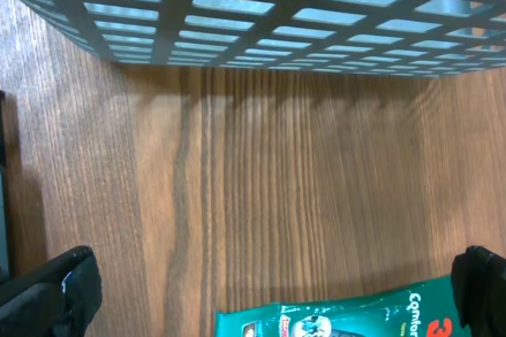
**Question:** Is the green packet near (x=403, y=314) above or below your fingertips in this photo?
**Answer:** below

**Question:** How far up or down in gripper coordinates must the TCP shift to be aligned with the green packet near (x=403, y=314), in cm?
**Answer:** down by 22.7

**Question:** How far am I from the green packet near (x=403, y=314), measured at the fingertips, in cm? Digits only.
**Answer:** 30.2

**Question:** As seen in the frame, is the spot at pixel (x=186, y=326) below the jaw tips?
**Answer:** yes

